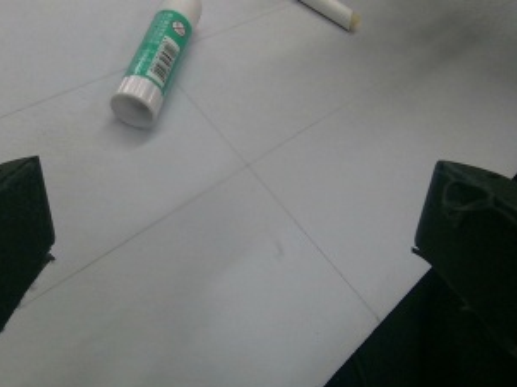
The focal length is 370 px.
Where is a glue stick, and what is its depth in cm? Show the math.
Location: (137, 101)
Edge pixels: (140, 50), (176, 68)
Apparent size = √((176 - 140)² + (68 - 50)²) = 40 px
Real size ≈ 2.2 cm
Distance = focal length · real size / apparent size = 370 · 2.2 / 40 = 20.4 cm
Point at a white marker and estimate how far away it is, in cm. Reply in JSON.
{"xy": [351, 21], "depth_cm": 27.9}
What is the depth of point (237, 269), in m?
0.184
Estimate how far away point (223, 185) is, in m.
0.203
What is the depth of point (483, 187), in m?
0.072
